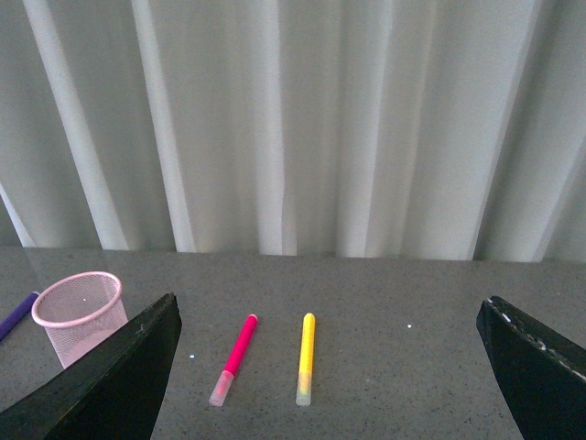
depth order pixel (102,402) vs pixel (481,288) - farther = pixel (481,288)
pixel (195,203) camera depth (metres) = 0.614
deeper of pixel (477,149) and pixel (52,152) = pixel (52,152)
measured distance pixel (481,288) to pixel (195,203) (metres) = 0.481
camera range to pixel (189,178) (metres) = 0.587
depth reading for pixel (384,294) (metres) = 0.556
